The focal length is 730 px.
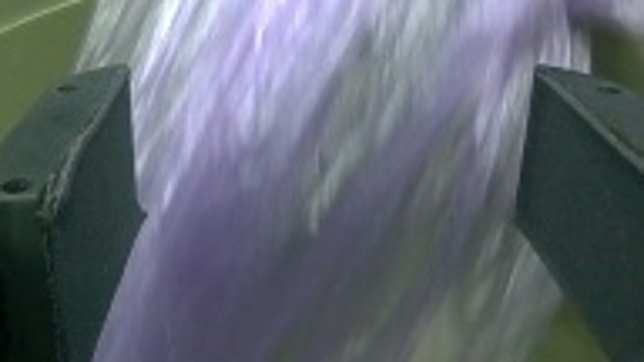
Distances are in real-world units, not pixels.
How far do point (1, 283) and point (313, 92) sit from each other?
0.072 metres

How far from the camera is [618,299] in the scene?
0.084 m

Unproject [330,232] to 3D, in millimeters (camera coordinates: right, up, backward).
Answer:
(1, -9, -134)

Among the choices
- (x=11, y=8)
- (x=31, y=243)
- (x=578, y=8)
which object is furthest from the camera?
(x=11, y=8)

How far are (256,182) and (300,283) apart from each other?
0.067ft

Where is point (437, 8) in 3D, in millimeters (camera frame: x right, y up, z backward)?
(20, 30, -126)

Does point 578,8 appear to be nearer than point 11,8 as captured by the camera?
Yes

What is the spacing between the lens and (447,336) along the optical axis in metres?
0.139

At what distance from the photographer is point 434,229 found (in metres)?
0.134

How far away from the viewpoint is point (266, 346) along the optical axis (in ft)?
0.456

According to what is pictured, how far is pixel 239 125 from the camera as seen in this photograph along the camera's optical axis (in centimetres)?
13.2

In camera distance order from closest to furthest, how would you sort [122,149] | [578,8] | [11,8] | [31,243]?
1. [31,243]
2. [122,149]
3. [578,8]
4. [11,8]

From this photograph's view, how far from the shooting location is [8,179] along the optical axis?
0.072 metres

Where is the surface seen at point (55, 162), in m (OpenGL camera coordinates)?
(-0.028, 0.002, -0.075)

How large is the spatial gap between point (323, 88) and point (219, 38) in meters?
0.023

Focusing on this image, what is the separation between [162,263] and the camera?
0.129 metres

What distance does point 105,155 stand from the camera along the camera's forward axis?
8.8 cm

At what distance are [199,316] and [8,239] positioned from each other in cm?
6.9

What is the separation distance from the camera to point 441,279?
0.136 m

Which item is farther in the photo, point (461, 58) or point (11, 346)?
point (461, 58)

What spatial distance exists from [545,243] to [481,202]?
0.030m

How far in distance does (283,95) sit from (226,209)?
23 mm

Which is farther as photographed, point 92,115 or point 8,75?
point 8,75
